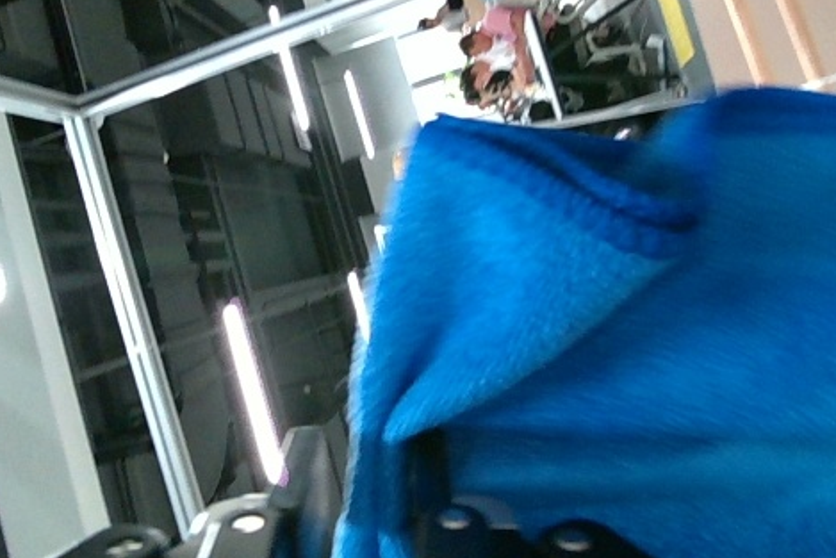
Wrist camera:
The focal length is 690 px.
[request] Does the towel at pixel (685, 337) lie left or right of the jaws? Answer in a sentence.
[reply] To center on the towel at pixel (685, 337), the arm must translate right.
